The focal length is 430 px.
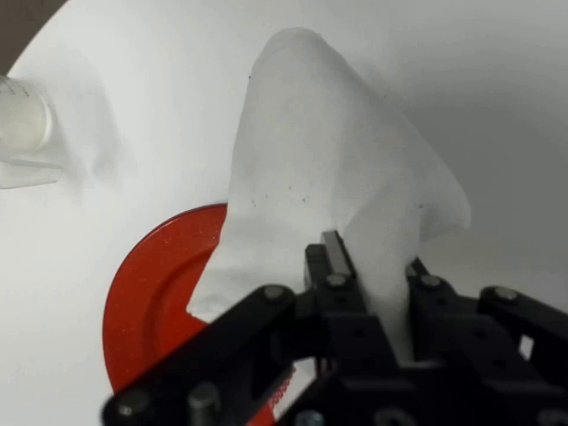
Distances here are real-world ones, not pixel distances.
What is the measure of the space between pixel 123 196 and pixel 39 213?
0.10 meters

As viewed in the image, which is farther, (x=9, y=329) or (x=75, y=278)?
(x=9, y=329)

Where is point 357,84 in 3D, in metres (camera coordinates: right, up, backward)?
(0.030, 0.052, -0.177)

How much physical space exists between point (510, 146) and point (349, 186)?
19.7 centimetres

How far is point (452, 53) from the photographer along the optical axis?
0.30m

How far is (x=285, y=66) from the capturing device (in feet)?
0.61

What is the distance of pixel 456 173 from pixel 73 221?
33.9cm

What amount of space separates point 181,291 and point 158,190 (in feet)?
0.30

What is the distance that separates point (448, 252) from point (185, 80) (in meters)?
0.25

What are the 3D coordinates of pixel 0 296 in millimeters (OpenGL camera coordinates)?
(-299, -88, -451)

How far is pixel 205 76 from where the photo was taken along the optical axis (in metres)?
0.35

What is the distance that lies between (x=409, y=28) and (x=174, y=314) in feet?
0.97

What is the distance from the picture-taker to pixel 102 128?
1.251 ft

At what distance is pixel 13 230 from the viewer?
428 mm

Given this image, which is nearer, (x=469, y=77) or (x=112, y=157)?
(x=469, y=77)

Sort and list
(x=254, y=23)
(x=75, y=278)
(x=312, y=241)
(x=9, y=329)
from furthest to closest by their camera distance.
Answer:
(x=9, y=329) > (x=75, y=278) > (x=254, y=23) > (x=312, y=241)

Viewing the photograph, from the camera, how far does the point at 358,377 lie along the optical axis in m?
0.08

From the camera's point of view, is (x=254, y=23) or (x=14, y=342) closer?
(x=254, y=23)

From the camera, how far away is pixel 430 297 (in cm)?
12.4

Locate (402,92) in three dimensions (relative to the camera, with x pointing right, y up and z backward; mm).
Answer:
(85, 87, -314)

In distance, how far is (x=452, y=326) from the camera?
0.10 metres

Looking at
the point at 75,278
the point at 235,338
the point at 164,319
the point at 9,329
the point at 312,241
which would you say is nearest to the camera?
the point at 235,338

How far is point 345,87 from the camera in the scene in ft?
0.57
